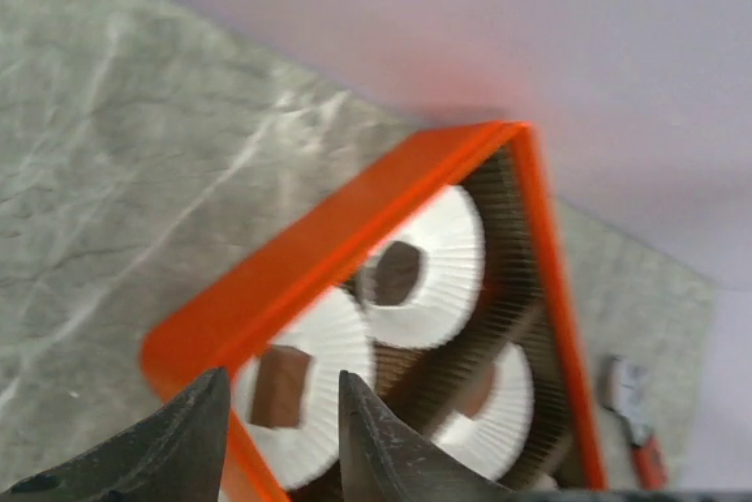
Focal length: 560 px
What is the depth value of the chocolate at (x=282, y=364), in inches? 9.5 inches
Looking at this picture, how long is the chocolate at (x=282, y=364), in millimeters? 36 millimeters
